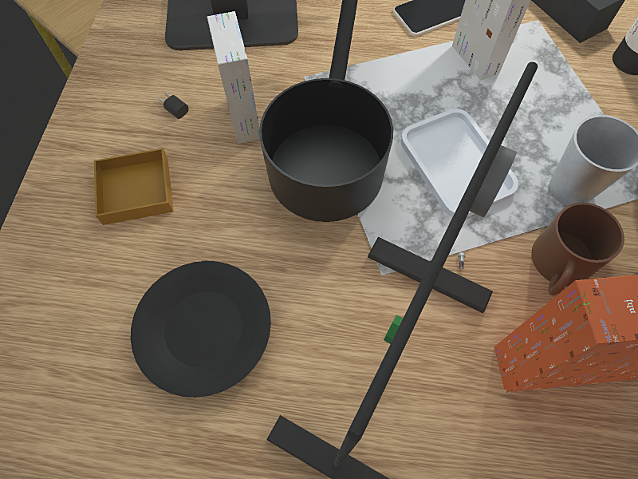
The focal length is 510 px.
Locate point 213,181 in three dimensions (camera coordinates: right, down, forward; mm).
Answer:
(-151, -82, 732)

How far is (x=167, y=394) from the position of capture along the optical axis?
60.4 cm

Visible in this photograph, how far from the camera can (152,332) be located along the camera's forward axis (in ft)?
2.06

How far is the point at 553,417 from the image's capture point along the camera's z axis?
23.24 inches

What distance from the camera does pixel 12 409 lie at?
59.8 cm

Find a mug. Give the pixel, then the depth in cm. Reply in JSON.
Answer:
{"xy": [580, 237], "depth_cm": 67.9}

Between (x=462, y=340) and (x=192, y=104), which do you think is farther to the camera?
(x=192, y=104)

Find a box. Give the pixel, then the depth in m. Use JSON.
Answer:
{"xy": [234, 75], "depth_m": 0.639}

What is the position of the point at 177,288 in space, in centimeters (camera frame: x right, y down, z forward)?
(-18.0, 6.2, 65.1)

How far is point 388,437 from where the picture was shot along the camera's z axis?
1.910ft

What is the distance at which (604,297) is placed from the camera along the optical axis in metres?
0.42

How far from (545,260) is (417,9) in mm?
485

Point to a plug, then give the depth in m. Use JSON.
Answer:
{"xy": [175, 106], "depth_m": 0.766}

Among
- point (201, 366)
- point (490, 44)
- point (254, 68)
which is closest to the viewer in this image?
point (201, 366)

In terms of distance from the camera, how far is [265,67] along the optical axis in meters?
0.82

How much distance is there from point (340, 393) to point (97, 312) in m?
0.32

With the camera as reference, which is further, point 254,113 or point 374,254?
point 254,113

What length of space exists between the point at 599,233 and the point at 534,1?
1.528 feet

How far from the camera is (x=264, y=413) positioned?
23.39 inches

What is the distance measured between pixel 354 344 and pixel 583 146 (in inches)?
15.88
